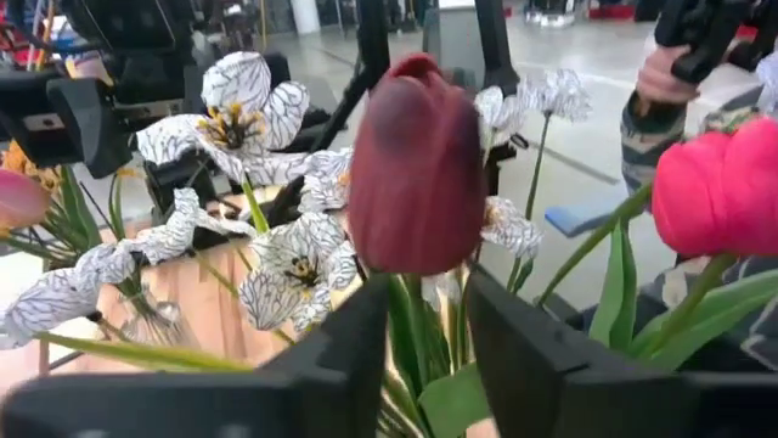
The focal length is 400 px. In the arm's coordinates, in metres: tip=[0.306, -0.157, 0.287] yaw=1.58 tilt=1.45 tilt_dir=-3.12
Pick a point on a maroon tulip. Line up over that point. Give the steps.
Maroon tulip: pixel (416, 170)
Going straight down, the gripper lands at: (428, 291)
Error right in the picture ≈ -0.001 m
Error up in the picture ≈ 0.000 m
Picture right, in the arm's axes = (cos(yaw), sin(yaw)) = (cos(1.58), sin(1.58)) = (-0.009, 1.000)
Picture up, in the arm's axes = (-sin(yaw), cos(yaw)) = (-1.000, -0.009)
Move = error right · picture right + error up · picture up = -0.001 · (-0.009, 1.000) + 0.000 · (-1.000, -0.009) = (0.000, -0.001) m
New position = tip + move = (0.306, -0.157) + (0.000, -0.001) = (0.306, -0.158) m
Distance to move = √(0.000² + (-0.001)²) = 0.001 m
Lined up already (within 0.02 m)? 0.001 < 0.02, so yes
